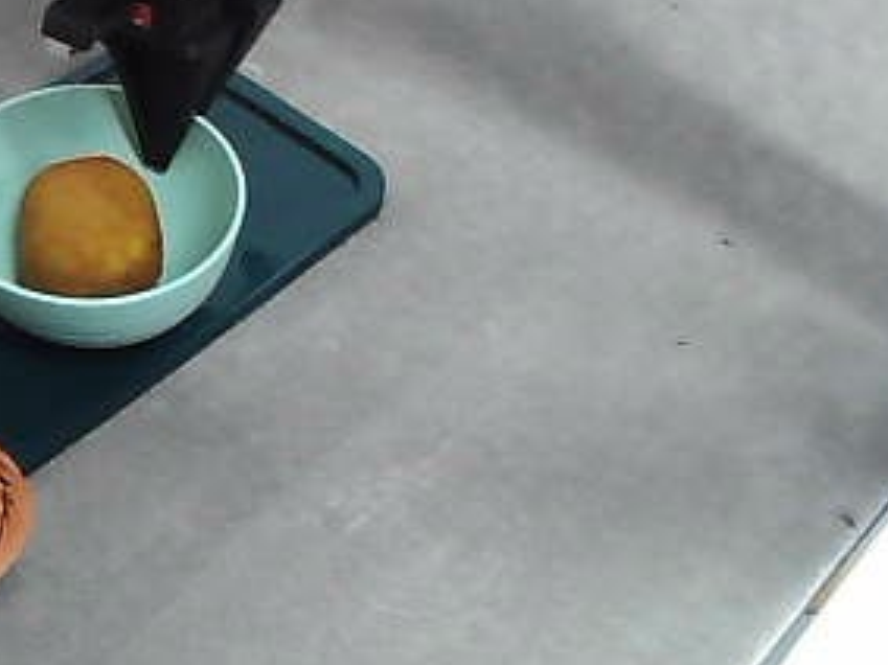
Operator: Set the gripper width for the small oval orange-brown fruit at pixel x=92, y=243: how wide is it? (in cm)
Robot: 5.5 cm
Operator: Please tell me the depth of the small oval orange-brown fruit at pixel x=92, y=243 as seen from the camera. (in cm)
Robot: 56.0 cm
